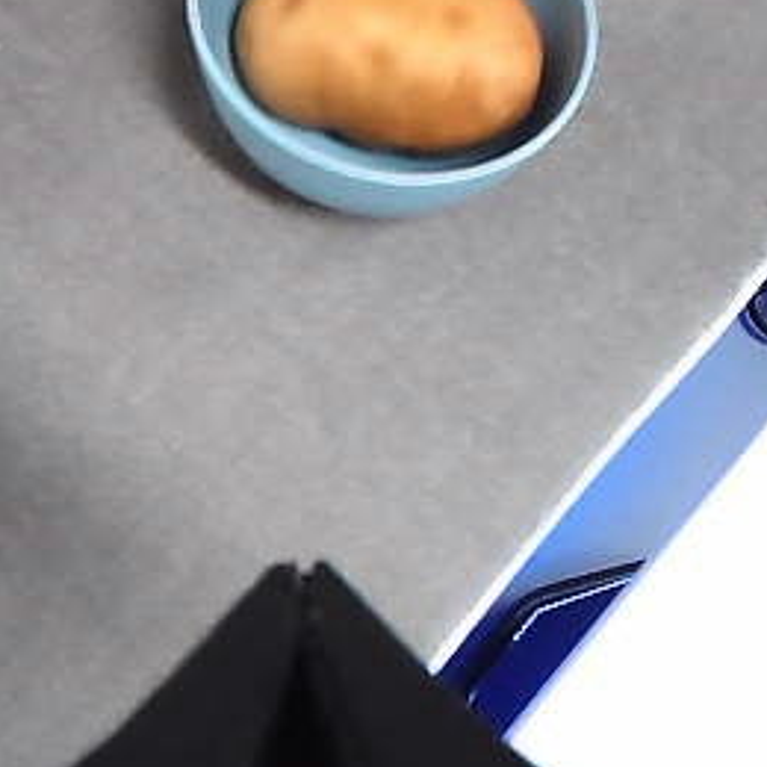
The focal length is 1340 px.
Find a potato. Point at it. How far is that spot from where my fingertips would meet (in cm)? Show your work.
Where the fingertips would meet: at (310, 659), depth ≈ 12.3 cm
Potato: at (379, 39), depth ≈ 39.3 cm
Ahead = object depth - fingertip depth = 39.3 - 12.3 = 27.0 cm
Right of the fingertips ≈ 2.2 cm
Down from the fingertips ≈ -11.7 cm
Total distance = √(ahead² + right² + down²) = √(27.0² + 2.2² + (-11.7)²) = 29.5 cm
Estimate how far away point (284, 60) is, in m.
0.399
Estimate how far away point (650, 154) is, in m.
0.439
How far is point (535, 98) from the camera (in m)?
0.415
